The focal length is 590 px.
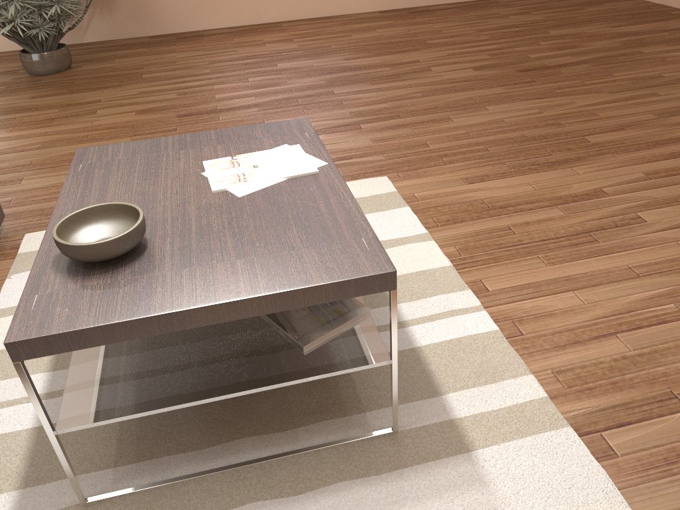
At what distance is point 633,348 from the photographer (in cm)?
190

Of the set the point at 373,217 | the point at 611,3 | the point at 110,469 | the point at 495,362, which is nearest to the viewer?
the point at 110,469

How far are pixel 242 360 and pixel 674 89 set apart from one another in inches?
148

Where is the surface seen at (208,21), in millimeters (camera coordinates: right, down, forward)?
(-1448, -2577, 6501)

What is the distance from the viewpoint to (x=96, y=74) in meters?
5.19

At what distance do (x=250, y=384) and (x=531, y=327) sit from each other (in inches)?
40.6

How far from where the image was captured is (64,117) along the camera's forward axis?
4.23m

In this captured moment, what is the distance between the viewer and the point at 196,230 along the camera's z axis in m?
1.57

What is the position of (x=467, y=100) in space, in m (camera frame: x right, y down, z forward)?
(0.87, -1.05, 4.02)

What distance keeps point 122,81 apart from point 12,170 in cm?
178

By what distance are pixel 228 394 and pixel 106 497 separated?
44cm

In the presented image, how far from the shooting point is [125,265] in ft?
4.75

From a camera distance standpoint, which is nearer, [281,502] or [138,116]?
[281,502]

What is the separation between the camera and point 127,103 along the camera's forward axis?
4.42m

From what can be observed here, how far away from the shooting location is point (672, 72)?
14.0 ft

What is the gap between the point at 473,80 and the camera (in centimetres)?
440

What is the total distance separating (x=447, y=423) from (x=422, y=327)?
0.43 meters

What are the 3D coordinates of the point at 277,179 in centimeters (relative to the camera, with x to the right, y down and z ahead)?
(-19, -23, 181)

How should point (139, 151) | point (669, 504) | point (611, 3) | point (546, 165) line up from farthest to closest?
point (611, 3), point (546, 165), point (139, 151), point (669, 504)

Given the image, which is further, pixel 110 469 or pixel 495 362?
pixel 495 362

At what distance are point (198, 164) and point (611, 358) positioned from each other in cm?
147

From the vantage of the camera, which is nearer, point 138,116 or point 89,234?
point 89,234

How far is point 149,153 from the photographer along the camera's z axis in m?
2.05
